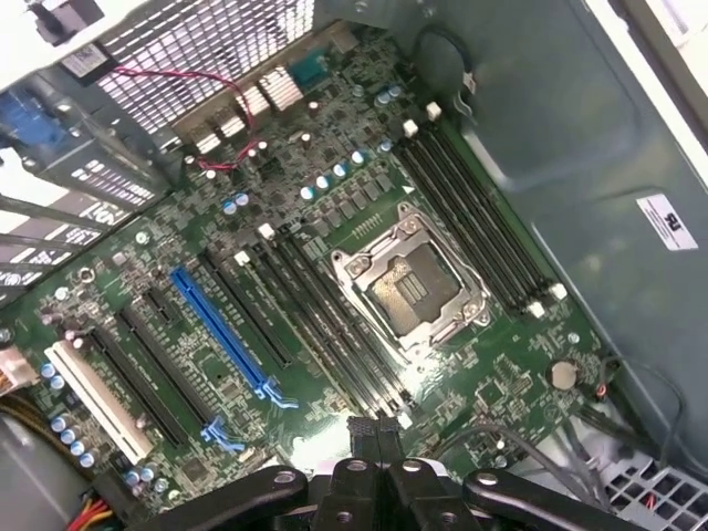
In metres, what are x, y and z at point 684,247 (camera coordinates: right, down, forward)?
(0.153, -0.011, 0.198)

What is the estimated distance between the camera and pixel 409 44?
28.3 centimetres

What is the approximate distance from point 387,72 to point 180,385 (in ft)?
0.814

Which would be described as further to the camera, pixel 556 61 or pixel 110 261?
pixel 110 261

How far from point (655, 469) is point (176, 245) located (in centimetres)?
36.6

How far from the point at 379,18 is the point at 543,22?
0.303 feet

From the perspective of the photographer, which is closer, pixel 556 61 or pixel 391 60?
pixel 556 61

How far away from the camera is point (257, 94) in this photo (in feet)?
0.845

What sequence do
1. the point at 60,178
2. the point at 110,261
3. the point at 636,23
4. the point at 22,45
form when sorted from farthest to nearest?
the point at 110,261 > the point at 60,178 > the point at 636,23 > the point at 22,45

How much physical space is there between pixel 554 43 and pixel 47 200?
0.764 ft

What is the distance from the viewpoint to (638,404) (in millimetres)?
324

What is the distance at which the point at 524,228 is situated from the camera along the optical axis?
308 millimetres

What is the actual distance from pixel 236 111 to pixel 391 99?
0.103 meters

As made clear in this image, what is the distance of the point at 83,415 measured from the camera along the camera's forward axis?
0.266m

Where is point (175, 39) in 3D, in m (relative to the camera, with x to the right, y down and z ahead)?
(-0.075, -0.097, 0.181)

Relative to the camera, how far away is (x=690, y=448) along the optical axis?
0.308m

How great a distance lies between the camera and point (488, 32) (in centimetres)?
22.0

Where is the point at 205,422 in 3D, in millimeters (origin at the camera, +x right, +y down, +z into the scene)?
(-92, 94, 268)

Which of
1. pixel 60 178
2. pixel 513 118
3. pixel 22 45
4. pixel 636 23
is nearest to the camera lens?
pixel 22 45

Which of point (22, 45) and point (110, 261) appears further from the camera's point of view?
point (110, 261)

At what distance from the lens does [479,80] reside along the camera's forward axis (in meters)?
0.253

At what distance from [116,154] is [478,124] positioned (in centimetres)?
21.4

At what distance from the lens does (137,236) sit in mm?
273
